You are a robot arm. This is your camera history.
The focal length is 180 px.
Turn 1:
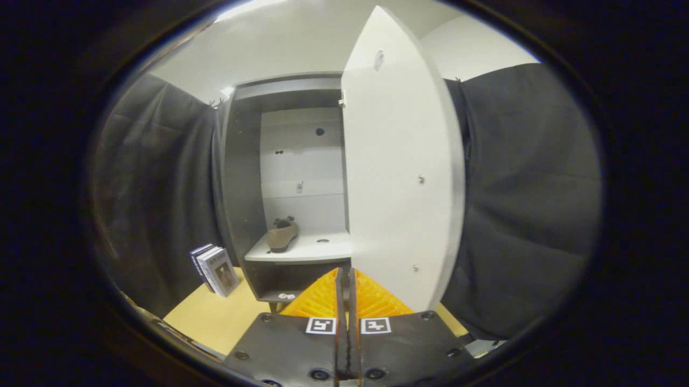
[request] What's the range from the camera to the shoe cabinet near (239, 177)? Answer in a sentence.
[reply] The depth is 47.6 cm.
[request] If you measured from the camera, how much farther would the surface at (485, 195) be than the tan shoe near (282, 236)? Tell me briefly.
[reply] About 18.2 cm further away.
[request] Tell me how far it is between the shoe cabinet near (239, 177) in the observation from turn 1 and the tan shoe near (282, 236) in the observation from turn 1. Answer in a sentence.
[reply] It comes to 25.4 cm.
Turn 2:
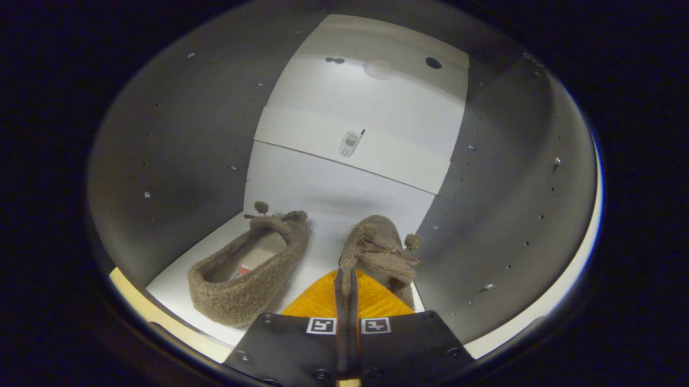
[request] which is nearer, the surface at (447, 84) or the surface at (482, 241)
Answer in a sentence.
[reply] The closer one is the surface at (482, 241).
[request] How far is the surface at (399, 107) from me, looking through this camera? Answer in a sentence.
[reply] I'd estimate 25.0 cm.
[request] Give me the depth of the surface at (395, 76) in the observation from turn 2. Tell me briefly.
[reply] Close to 23.0 cm.
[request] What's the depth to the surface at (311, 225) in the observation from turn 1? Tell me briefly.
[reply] Depth: 73.7 cm.
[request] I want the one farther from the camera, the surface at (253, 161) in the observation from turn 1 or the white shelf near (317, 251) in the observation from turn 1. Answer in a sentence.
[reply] The surface at (253, 161) in the observation from turn 1 is the more distant one.
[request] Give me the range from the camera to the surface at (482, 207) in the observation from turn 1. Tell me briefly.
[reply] Roughly 69.7 cm from the viewpoint.
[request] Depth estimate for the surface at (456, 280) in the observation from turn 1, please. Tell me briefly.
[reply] Somewhere near 81.9 cm.
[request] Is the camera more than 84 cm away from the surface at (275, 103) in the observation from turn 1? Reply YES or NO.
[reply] NO
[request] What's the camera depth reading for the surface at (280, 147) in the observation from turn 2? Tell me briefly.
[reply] Maybe 26.9 cm.
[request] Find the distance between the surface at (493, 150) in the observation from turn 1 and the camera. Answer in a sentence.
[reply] The camera is 59.3 cm from the surface at (493, 150) in the observation from turn 1.
